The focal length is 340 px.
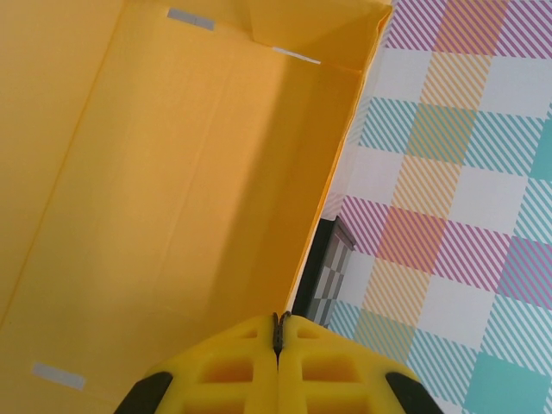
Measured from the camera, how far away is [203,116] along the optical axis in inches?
4.99

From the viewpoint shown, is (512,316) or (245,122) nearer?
(245,122)

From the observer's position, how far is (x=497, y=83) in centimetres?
51.1

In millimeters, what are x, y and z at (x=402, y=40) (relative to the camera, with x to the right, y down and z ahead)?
(221, -283, 569)

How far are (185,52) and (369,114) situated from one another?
0.505 m

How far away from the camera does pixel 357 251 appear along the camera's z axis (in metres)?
0.569

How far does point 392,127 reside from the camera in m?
0.564

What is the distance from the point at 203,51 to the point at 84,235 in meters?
0.081

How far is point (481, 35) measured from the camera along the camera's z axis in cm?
52.5

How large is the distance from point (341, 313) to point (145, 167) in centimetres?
51.1

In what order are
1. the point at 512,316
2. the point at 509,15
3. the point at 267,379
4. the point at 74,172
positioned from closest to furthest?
the point at 267,379 → the point at 74,172 → the point at 512,316 → the point at 509,15

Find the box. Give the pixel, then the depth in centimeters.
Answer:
(172,172), 12.6 centimeters

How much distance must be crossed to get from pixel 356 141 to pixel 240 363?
1.760 ft

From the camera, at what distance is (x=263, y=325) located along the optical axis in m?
0.083

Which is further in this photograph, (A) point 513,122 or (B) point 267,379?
(A) point 513,122

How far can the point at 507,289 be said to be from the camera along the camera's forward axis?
48.4 centimetres

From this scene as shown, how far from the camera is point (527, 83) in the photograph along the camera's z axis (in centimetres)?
49.7

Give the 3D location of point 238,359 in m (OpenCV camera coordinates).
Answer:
(-0.007, 0.031, 0.070)
